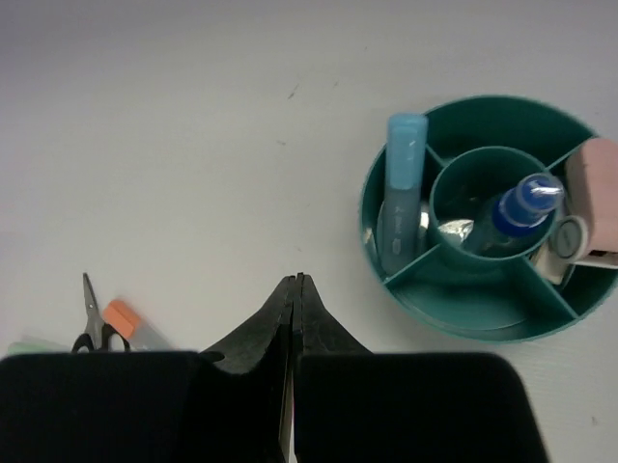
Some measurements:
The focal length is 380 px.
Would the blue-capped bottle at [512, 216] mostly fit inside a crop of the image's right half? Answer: Yes
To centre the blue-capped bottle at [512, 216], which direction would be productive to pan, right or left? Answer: Right
